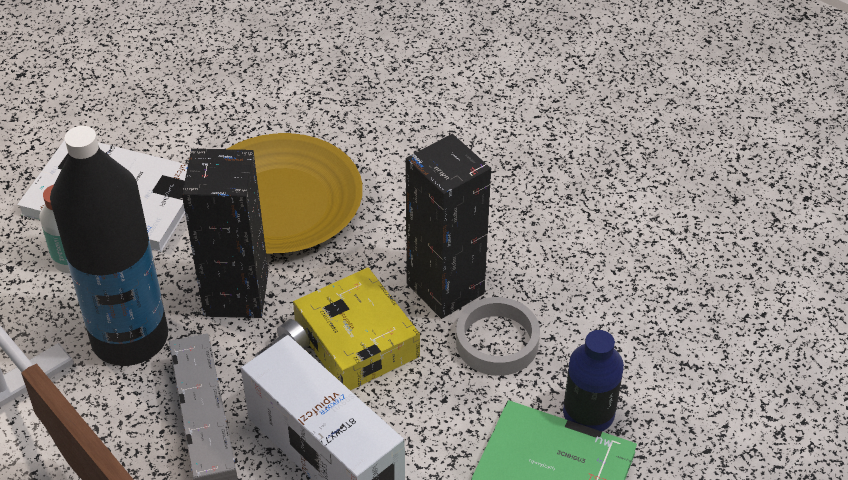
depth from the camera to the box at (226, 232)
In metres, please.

1.50

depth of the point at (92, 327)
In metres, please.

1.52

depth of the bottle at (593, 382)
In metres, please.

1.43

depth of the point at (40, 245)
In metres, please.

1.68

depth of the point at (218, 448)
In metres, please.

1.44

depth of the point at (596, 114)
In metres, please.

1.84

